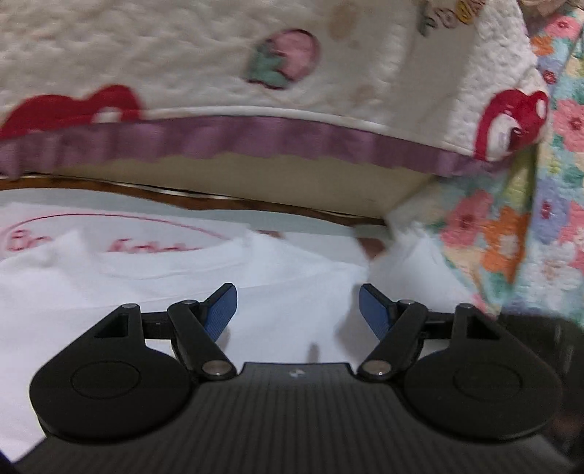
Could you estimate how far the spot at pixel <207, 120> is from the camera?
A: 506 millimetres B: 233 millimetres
B
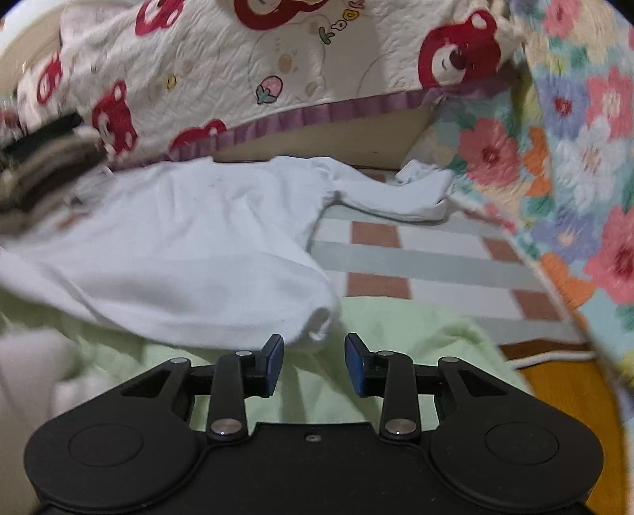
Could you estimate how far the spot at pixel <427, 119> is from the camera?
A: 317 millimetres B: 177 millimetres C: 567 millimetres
C
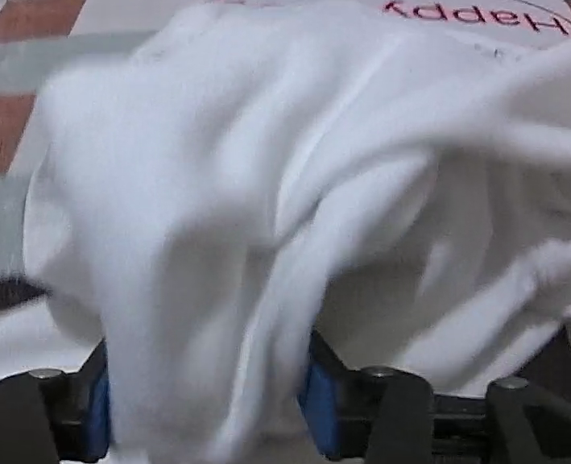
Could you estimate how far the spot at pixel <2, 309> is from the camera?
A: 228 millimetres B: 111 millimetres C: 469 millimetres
A
